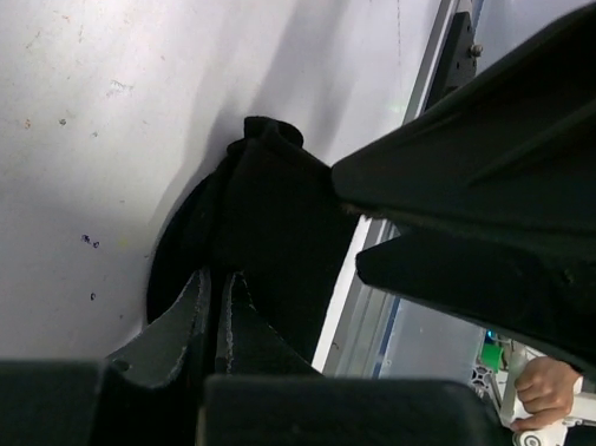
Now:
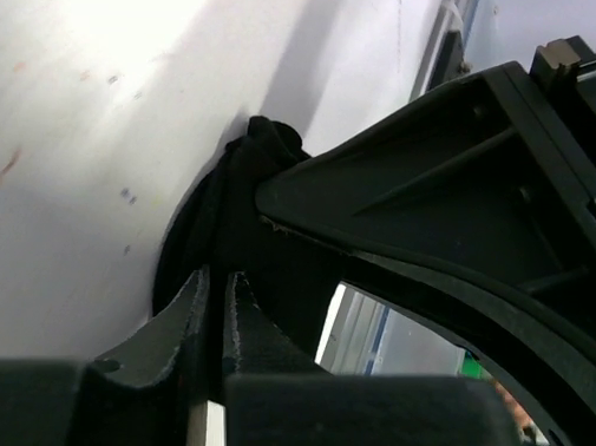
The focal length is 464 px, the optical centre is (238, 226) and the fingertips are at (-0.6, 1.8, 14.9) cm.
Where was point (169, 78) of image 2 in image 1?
[130, 109]
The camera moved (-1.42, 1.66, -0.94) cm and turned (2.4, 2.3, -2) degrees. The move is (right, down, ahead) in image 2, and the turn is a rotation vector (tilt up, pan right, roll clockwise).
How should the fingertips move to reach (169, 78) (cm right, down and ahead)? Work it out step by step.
In image 1: (130, 109)
Lens distortion: small
With the camera's turn undone = (130, 109) rotated by (-2.4, -2.3, 2) degrees = (115, 124)
Parallax in x = 115 - 169 = -54 px
Pixels from centre = 115 - 238 = -123 px
Depth = (focal length * move right - pixels from centre * move ahead) / parallax = (464 * (-1.42) - (-123) * (-0.94)) / (-54) = (-658.88 - 115.62) / (-54) = -774.5 / (-54) = 14.3 cm
Right of the camera = (x - centre x) * depth / focal length = (169 - 238) * 14.3 / 464 = -2.1 cm
Down from the camera = (y - centre y) * depth / focal length = (78 - 226) * 14.3 / 464 = -4.6 cm
Offset = (right, down, depth) - fingertips = (-2.1, -4.6, 14.3) - (-0.6, 1.8, 14.9) = (-1.5, -6.4, -0.6) cm
If I closed now, would that point be between the fingertips? no
